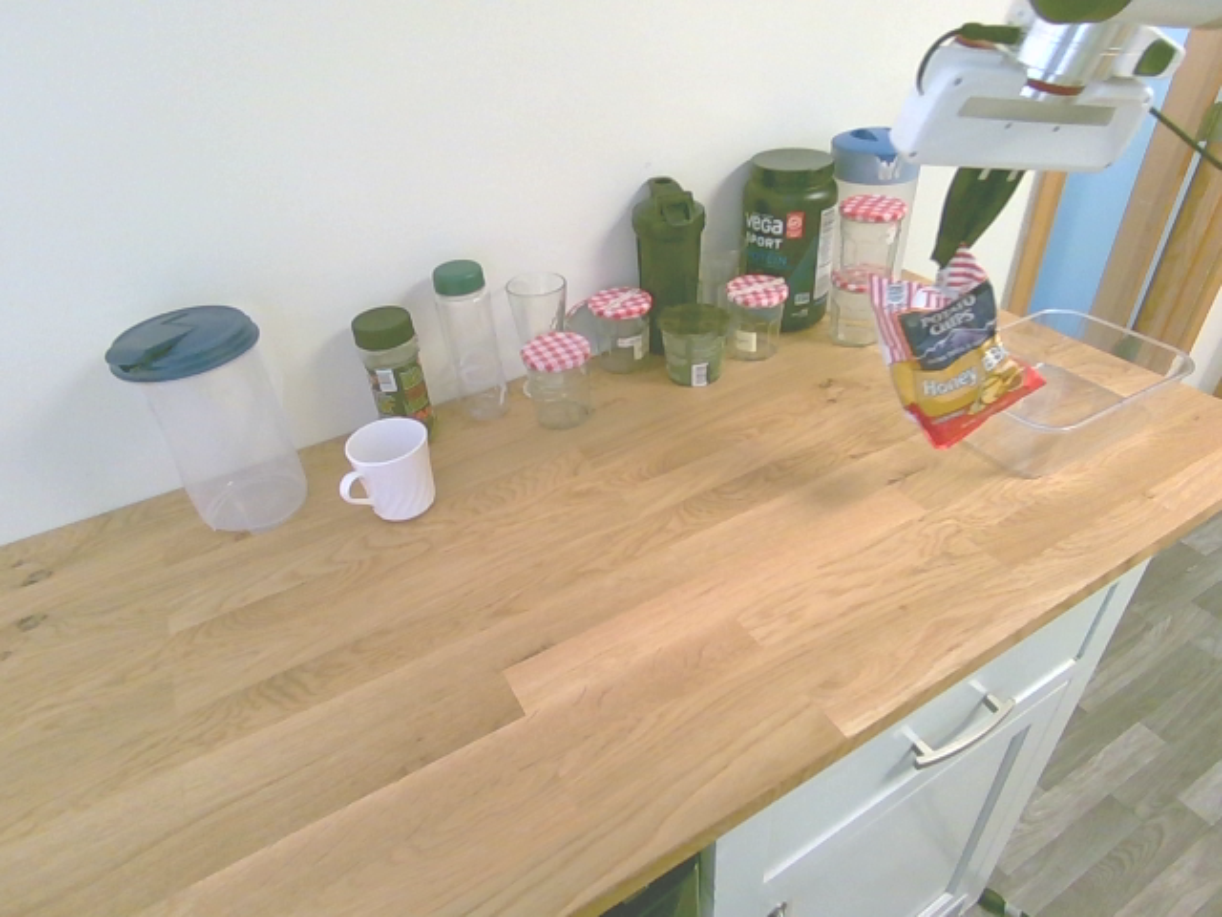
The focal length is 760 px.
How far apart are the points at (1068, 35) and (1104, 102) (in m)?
0.098
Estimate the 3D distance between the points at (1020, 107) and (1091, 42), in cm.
6.1
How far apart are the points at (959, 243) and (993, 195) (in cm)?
4.5
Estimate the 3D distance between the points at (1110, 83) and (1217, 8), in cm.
13.4
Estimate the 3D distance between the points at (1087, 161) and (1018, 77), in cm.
11.6
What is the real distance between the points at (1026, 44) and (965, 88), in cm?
4.4
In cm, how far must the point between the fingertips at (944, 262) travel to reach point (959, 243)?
2.9
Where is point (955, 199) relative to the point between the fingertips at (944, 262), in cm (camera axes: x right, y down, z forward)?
-1.2, -4.0, -4.9
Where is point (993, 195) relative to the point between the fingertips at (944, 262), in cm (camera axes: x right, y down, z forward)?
1.6, -4.1, -5.6
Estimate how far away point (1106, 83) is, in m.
0.550
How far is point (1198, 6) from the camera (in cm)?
41.7
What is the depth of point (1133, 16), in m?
0.419
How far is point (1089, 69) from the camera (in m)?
0.524
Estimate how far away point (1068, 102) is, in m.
0.570
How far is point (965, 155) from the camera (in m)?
0.583
